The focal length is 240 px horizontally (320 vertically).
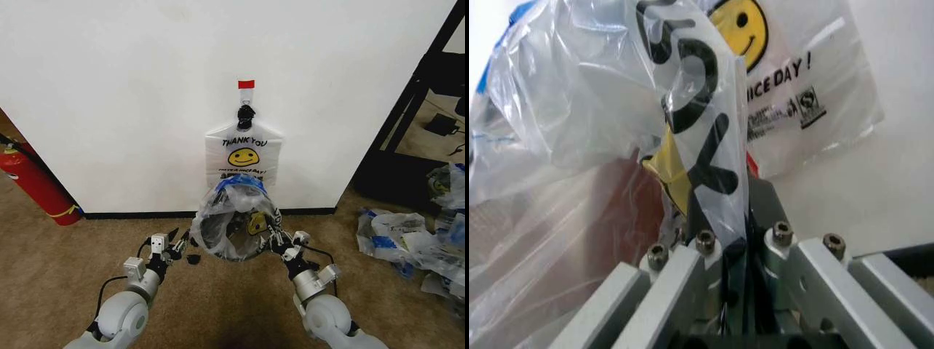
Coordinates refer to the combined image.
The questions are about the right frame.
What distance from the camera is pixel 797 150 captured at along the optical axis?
0.38 metres

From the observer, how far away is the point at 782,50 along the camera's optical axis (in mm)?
326

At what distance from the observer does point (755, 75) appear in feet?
1.16

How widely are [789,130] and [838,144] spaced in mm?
73

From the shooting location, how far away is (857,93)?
0.32 meters

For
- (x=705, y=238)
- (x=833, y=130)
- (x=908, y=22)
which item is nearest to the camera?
(x=705, y=238)

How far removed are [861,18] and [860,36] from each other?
1.5cm

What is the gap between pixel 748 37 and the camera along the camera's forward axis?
1.105 ft

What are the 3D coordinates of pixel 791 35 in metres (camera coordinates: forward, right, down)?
(0.315, 0.123, -0.141)

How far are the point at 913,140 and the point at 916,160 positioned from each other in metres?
0.03

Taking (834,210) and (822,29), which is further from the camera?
(834,210)

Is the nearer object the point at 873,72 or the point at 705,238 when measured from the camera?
the point at 705,238

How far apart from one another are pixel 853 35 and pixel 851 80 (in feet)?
0.14

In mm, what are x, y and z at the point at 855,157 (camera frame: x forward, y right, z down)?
(356, 237, -21)

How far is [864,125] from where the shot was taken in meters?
0.33

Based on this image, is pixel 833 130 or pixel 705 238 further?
pixel 833 130

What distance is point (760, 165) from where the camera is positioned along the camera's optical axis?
0.42 metres

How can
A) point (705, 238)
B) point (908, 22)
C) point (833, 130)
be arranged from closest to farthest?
1. point (705, 238)
2. point (908, 22)
3. point (833, 130)

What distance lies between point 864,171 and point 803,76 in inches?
5.97

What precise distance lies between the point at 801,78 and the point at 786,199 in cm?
16.8

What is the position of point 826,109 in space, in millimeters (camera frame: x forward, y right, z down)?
(337, 182, -71)

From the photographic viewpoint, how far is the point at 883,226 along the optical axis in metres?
0.38

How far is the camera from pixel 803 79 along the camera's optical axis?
32.9 centimetres
